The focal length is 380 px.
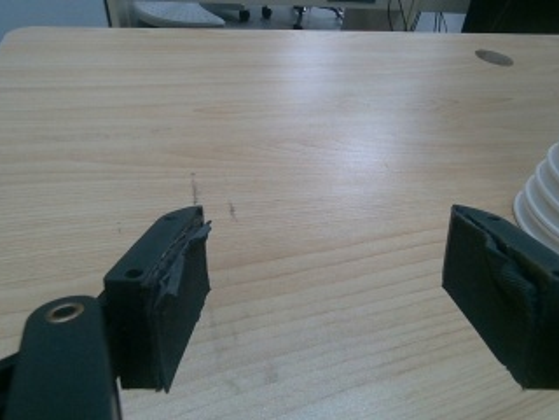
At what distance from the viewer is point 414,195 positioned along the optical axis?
0.851 feet

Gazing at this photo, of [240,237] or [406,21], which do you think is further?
[406,21]

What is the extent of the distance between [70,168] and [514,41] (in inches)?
23.56

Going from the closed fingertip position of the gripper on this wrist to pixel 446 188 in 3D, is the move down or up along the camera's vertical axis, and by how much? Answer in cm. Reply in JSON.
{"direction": "up", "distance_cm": 2.3}

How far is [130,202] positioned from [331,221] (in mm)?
121

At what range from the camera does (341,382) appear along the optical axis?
16.2 centimetres

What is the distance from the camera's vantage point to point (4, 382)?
6.1 cm

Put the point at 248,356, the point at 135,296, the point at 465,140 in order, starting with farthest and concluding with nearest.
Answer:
1. the point at 465,140
2. the point at 248,356
3. the point at 135,296

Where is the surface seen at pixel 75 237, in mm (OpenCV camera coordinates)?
(-109, 15, 205)

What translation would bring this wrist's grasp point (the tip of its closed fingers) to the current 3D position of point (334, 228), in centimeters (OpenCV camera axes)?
(2.1, 0.4, 11.5)

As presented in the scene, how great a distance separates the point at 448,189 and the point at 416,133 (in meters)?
0.07

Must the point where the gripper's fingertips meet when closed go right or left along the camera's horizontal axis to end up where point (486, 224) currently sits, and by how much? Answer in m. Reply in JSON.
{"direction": "right", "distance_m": 0.035}

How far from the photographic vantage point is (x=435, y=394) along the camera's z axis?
6.34 inches

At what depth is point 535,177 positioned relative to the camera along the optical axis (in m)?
0.24

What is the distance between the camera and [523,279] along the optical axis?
0.07 meters

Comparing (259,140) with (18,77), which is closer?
(259,140)

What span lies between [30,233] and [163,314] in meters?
0.17

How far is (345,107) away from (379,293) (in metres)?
0.20

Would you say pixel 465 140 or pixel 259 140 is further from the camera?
pixel 465 140

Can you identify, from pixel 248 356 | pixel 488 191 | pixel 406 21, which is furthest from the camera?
pixel 406 21

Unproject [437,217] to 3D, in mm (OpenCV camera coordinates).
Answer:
(103, 5, 245)

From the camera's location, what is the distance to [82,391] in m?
0.05

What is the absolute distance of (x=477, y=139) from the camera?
0.32 meters

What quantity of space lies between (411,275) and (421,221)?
0.05m

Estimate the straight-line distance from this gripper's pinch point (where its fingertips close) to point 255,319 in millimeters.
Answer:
83

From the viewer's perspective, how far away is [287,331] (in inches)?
6.94

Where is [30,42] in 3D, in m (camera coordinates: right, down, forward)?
(-0.242, -0.162, 0.370)
